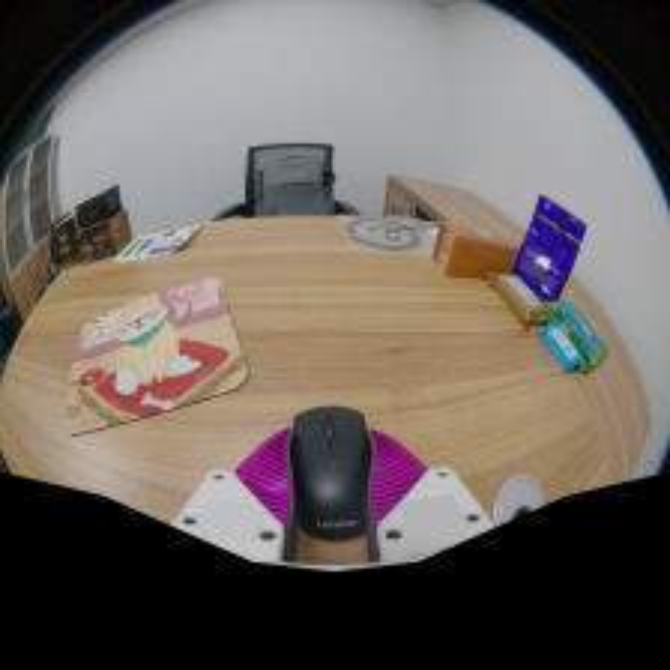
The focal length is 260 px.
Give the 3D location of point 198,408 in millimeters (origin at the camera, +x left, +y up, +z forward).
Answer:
(126, -69, 211)

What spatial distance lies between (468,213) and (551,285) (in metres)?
0.524

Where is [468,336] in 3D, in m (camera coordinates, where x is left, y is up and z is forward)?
(-0.170, -0.003, 0.305)

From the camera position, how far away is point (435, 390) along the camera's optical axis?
0.245 meters

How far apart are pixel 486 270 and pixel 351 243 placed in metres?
0.254

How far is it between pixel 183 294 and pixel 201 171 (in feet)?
5.076

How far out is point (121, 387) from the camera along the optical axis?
0.679 feet

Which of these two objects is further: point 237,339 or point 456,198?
point 456,198

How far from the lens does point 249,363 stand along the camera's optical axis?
254mm

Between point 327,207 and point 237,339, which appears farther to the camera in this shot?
point 327,207

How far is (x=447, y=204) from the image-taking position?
802 mm

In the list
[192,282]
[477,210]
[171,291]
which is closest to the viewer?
[171,291]

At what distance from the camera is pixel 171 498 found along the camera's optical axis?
146mm

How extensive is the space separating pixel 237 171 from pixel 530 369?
5.806ft

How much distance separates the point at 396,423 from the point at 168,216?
78.49 inches

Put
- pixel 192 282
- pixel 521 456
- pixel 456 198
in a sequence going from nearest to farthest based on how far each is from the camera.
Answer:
1. pixel 521 456
2. pixel 192 282
3. pixel 456 198

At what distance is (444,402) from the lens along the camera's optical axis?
9.27 inches

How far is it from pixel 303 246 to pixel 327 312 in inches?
7.27

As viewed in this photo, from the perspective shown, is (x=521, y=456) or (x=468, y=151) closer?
(x=521, y=456)

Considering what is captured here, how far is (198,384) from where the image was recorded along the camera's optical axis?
0.227m

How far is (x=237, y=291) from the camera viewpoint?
1.112 ft

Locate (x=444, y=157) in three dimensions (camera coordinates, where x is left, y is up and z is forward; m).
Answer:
(-0.733, 1.192, 1.346)

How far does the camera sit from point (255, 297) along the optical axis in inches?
13.00
